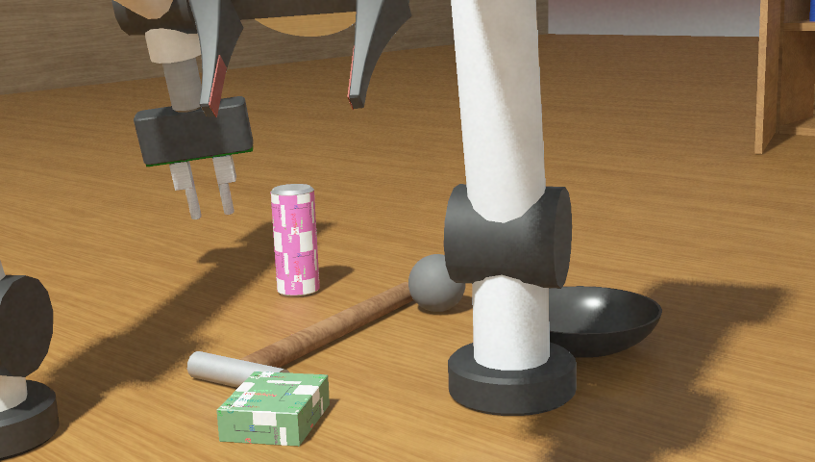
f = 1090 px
Prompt: Not the pixel distance, the real one: how far is the point at 740,73 from the bowl at 599,318, in metres?
Response: 2.82m

Prompt: i need the depth for the can at 295,240
Report lengths in metres.
Response: 1.32m

Prompt: depth of the ball at 433,285
Report lengths in metres.
Response: 1.23m

Prompt: what is distance of the point at 448,281 to the camera
Report lengths in metres.
Response: 1.23m

